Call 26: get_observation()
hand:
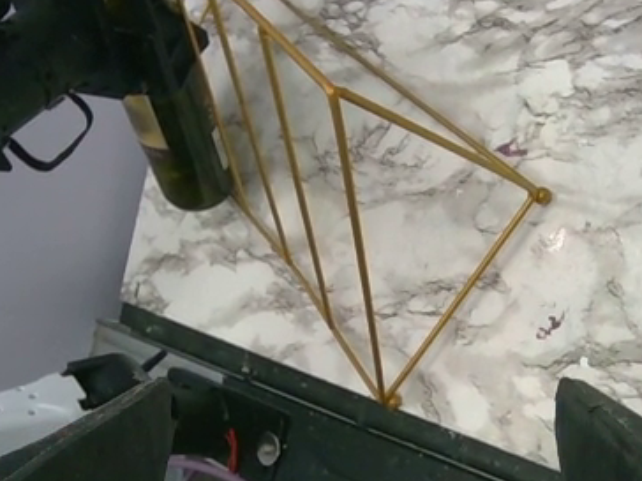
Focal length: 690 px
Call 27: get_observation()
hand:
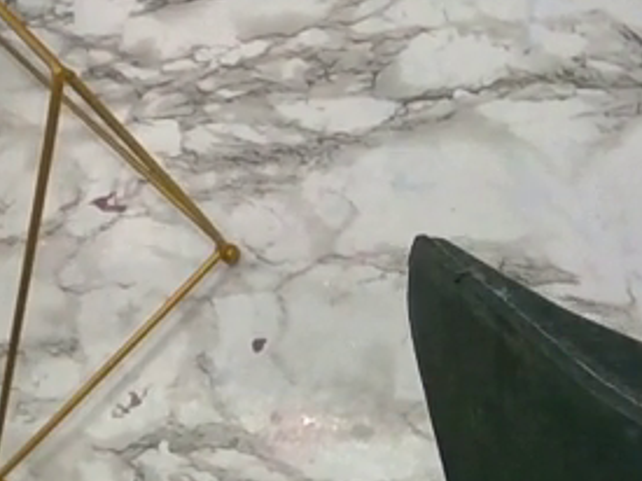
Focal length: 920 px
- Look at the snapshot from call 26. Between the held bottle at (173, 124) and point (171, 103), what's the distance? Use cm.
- Point (171, 103) lies at a distance from the held bottle at (173, 124) of about 1.9 centimeters.
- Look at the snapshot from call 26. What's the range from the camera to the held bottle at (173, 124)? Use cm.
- The range from the camera to the held bottle at (173, 124) is 57.1 centimeters.
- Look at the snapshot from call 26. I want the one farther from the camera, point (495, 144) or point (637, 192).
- Checking point (495, 144) against point (637, 192), the farther from the camera turns out to be point (495, 144).
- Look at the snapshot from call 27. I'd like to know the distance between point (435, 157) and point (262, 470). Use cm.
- distance from point (435, 157) to point (262, 470) is roughly 19.7 centimeters
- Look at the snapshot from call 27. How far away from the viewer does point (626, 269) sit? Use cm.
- The distance from the camera to point (626, 269) comes out to 48.5 centimeters.
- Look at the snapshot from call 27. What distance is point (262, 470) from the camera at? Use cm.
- From where the picture was taken, point (262, 470) is about 49.4 centimeters away.
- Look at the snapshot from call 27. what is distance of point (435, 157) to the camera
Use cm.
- The distance from the camera to point (435, 157) is 53.7 centimeters.
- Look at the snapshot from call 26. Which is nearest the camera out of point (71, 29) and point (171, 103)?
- When point (71, 29) and point (171, 103) are compared by distance to the camera, the closer is point (71, 29).
